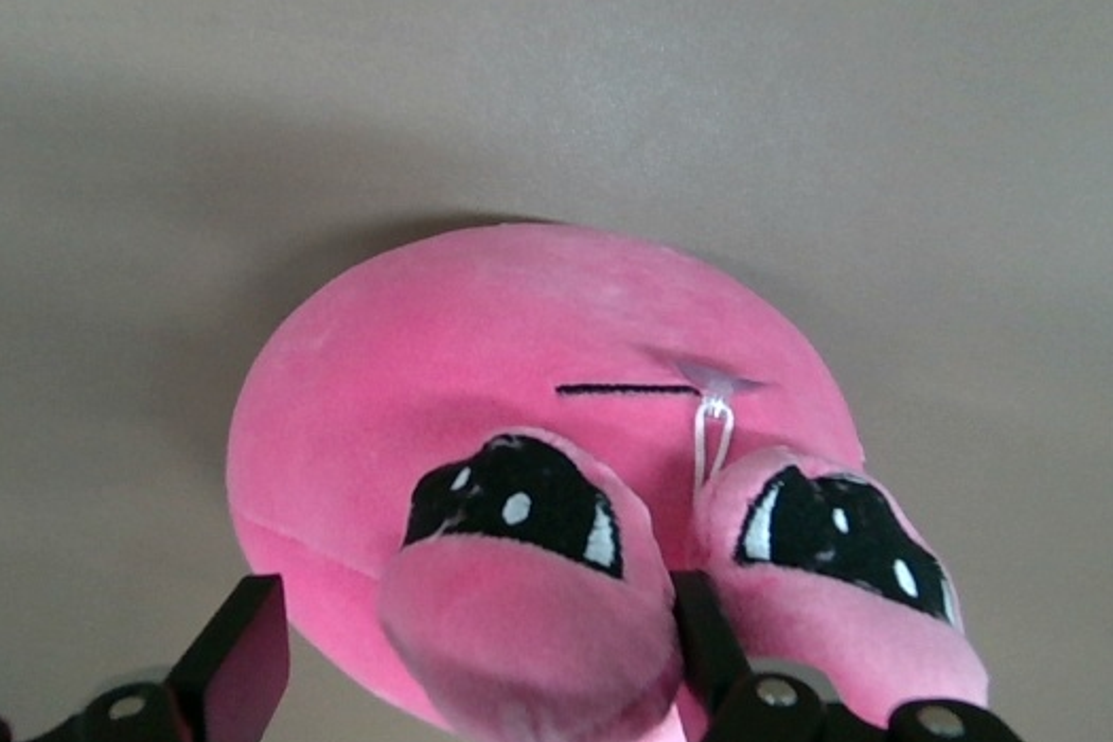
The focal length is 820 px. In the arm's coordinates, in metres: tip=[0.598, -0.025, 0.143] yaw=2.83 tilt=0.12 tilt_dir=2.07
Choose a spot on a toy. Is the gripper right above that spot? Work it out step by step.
Toy: at (475, 484)
Where the gripper would land: (476, 600)
Offset right in the image ≈ 0.001 m
Offset up in the image ≈ 0.028 m
Image right, in the arm's axes = (cos(yaw), sin(yaw)) = (cos(2.83), sin(2.83)) = (-0.952, 0.307)
Image up, in the arm's axes = (-sin(yaw), cos(yaw)) = (-0.307, -0.952)
Move = offset right × image right + offset up × image up = 0.001 × (-0.952, 0.307) + 0.028 × (-0.307, -0.952) = (-0.010, -0.026) m
New position = tip + move = (0.598, -0.025) + (-0.010, -0.026) = (0.588, -0.051) m
Length of the move = √((-0.010)² + (-0.026)²) = 0.028 m
Lined up (within 0.02 m)? 0.028 ≥ 0.02, so no
